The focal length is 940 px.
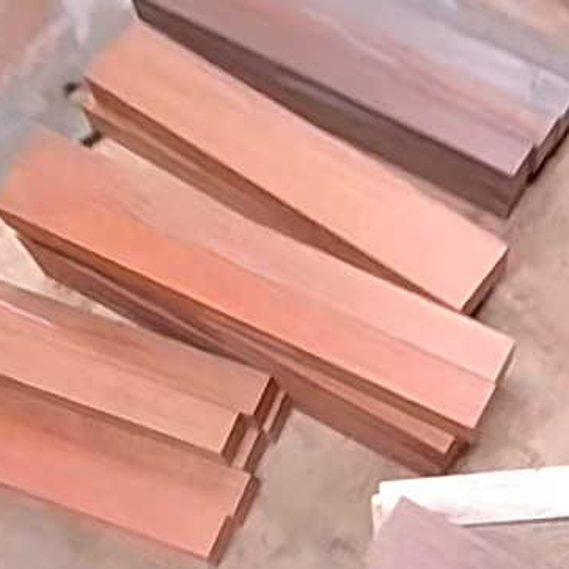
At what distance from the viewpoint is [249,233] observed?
0.577 metres

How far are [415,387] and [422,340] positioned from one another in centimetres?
2.8

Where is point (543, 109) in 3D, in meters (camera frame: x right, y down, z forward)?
(0.185, -0.124, 0.675)

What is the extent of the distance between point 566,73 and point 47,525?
0.478 meters

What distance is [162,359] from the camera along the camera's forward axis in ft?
1.989

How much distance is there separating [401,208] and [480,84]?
0.383 feet

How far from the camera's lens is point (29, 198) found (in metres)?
0.605

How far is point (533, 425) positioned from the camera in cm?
61.7

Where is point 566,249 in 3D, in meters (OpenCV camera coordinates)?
(0.207, -0.027, 0.678)

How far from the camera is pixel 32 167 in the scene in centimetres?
60.4

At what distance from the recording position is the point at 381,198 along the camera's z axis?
65.7 centimetres

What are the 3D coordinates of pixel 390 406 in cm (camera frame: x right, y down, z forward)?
(6.3, 7.2, 54.8)

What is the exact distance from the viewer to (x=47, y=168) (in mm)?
602

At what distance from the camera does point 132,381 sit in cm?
60.5

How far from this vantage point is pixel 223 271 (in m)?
0.582

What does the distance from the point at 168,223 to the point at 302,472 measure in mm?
181
